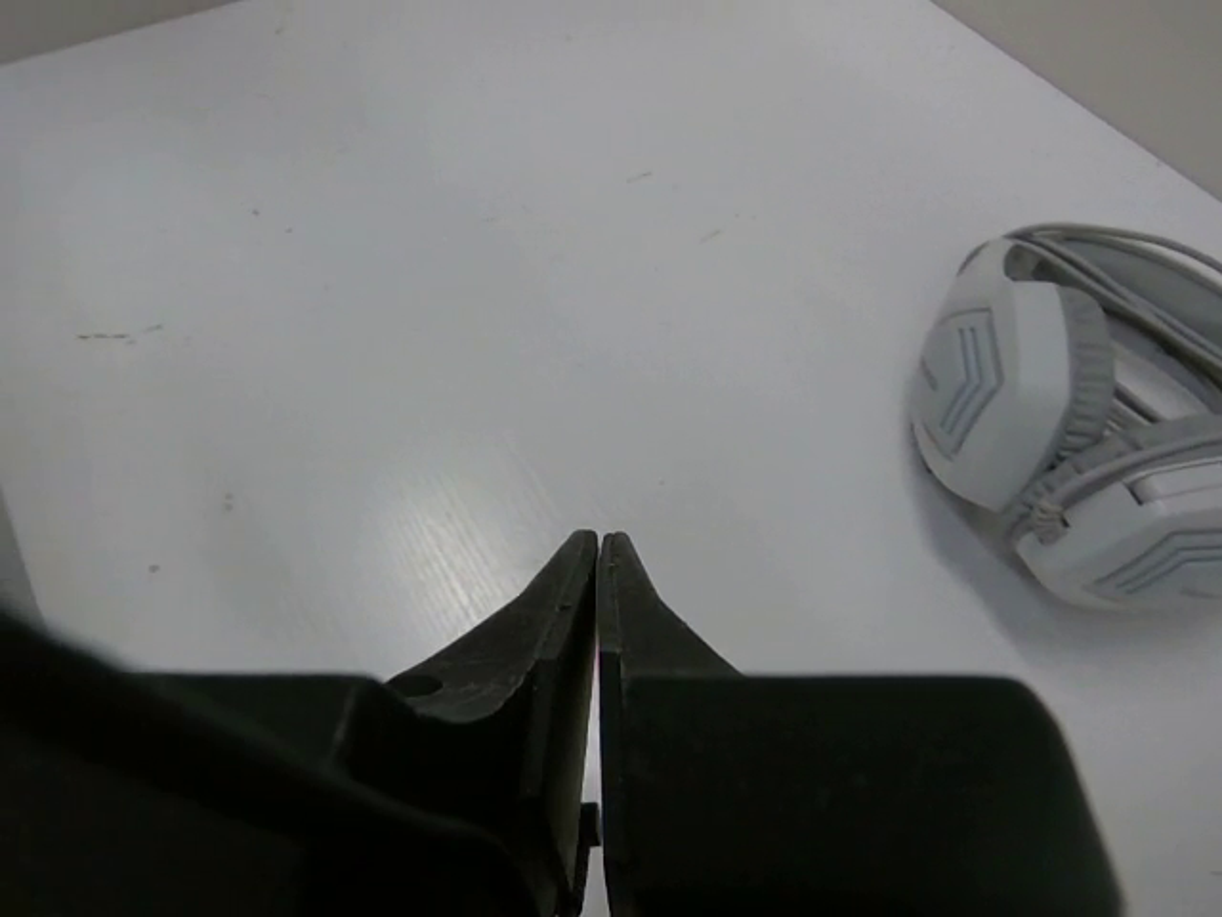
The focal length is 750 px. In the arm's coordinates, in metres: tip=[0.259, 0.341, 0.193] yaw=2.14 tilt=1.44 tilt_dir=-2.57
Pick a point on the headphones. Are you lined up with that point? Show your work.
Headphones: pixel (1066, 402)
Spot straight below the gripper: (595, 739)
Offset right in the image ≈ 0.174 m
Offset up in the image ≈ 0.106 m
Image right, in the arm's axes = (cos(yaw), sin(yaw)) = (cos(2.14), sin(2.14)) = (-0.539, 0.842)
Image up, in the arm's axes = (-sin(yaw), cos(yaw)) = (-0.842, -0.539)
Move = offset right × image right + offset up × image up = 0.174 × (-0.539, 0.842) + 0.106 × (-0.842, -0.539) = (-0.183, 0.089) m
Target = tip + move = (0.259, 0.341) + (-0.183, 0.089) = (0.076, 0.430) m
Distance to move = √((-0.183)² + 0.089²) = 0.203 m
Lined up (within 0.02 m)? 0.203 ≥ 0.02, so no
